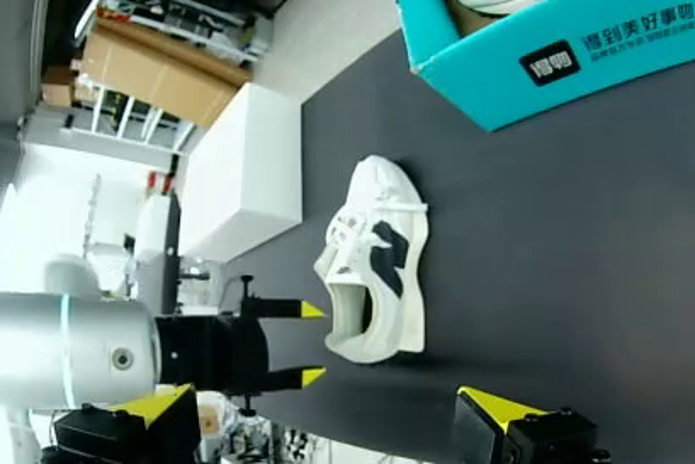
- For reaching the shoe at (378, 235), does the teal shoebox at (517, 51) go up or down in the picture?
- down
- Toward the teal shoebox at (517, 51), does the white shoebox at (242, 184) need to move up or down in the image?
- up
- Given that the white shoebox at (242, 184) won't move, must the shoe go left or right to reach it?
- left
- Locate the teal shoebox at (517, 51) first; is the shoe on its left or right side in the image?
- left
- With the gripper fingers opening to 8.2 centimeters, is the shoe narrow enough to fit between them?
- no
- If a person carried the white shoebox at (242, 184) to the teal shoebox at (517, 51), would they be moving it farther from the camera or closer to the camera?
- closer
- Against the shoe, is the teal shoebox at (517, 51) farther from or nearer to the camera? Reply farther or closer.
- closer
